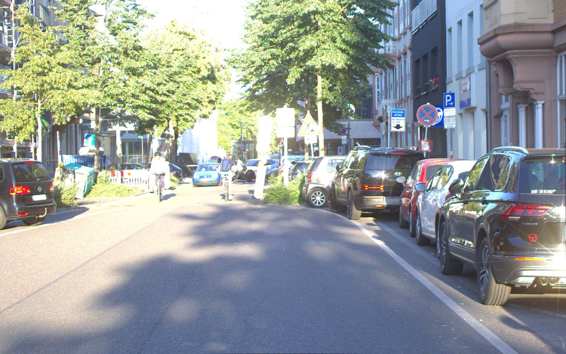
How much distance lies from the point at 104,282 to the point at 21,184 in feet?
36.5

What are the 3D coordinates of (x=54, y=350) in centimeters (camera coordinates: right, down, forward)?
(-186, 144, 828)

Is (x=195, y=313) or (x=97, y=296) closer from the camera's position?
(x=195, y=313)

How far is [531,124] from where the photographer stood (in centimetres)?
2645

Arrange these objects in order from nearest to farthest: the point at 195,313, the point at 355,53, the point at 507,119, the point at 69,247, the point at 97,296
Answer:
the point at 195,313 < the point at 97,296 < the point at 69,247 < the point at 507,119 < the point at 355,53

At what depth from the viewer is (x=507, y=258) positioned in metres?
9.68

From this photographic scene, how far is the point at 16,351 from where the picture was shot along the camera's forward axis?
26.7 ft

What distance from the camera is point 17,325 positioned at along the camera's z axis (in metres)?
9.43

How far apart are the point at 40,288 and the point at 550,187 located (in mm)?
6143

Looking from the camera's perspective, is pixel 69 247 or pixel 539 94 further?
pixel 539 94

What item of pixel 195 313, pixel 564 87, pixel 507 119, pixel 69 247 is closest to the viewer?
pixel 195 313

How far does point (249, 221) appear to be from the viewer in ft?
81.3

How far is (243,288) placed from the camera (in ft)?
39.8

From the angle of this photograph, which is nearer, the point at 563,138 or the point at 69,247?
the point at 69,247

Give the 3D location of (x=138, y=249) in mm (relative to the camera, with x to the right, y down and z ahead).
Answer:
(-2435, 1294, 17238)

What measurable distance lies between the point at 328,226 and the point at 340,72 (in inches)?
586

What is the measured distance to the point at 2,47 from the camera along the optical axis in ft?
135

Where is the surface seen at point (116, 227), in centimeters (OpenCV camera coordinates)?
(-381, 123, 2333)

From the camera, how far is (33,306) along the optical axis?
35.0ft

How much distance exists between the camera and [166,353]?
8.15 metres

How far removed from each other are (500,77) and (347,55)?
17.2ft

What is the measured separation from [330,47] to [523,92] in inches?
401

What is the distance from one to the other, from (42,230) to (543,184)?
1585 cm
